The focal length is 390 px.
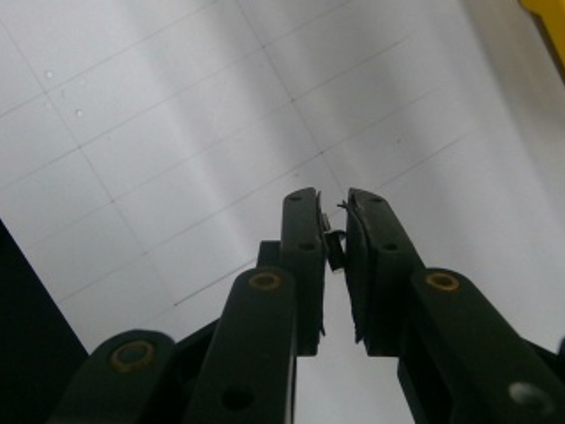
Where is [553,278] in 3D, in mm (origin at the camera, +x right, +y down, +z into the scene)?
(150, 37, 204)

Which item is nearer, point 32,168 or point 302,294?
point 302,294

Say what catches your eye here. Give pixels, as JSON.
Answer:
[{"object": "tiny screw", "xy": [334, 242]}]

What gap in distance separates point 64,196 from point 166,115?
0.208 feet

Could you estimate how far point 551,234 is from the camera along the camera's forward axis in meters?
0.20

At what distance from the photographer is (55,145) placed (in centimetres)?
19.0

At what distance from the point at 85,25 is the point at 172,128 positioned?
0.06 meters

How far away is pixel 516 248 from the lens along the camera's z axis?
0.663 ft

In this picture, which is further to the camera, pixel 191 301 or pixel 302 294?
pixel 191 301

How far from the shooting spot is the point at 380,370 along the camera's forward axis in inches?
8.01

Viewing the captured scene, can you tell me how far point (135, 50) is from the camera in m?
0.19

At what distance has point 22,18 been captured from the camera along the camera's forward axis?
7.33 inches

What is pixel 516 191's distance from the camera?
0.20 metres

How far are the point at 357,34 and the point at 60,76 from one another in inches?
5.78

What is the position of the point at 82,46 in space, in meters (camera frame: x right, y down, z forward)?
(-0.096, -0.079, 0.188)

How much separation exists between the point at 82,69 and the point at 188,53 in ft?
0.17

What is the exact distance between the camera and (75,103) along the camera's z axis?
7.45 inches
